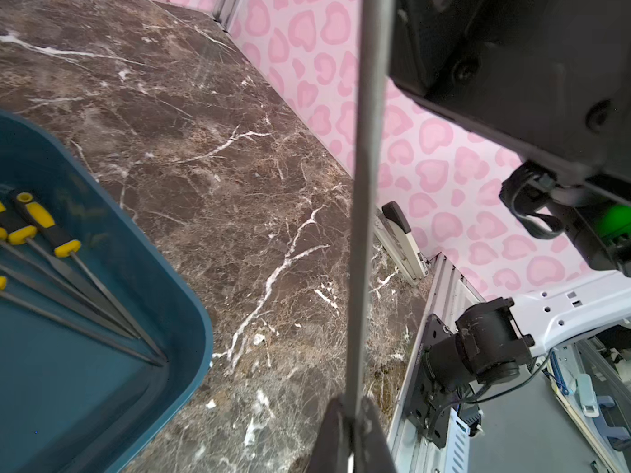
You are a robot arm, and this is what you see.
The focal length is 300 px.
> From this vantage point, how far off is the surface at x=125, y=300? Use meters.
0.274 meters
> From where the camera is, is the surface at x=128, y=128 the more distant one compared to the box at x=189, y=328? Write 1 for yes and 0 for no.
1
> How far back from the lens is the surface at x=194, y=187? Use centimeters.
39.3 centimeters
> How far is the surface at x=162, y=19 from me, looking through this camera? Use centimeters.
56.5 centimeters
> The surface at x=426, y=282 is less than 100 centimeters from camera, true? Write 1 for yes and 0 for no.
1
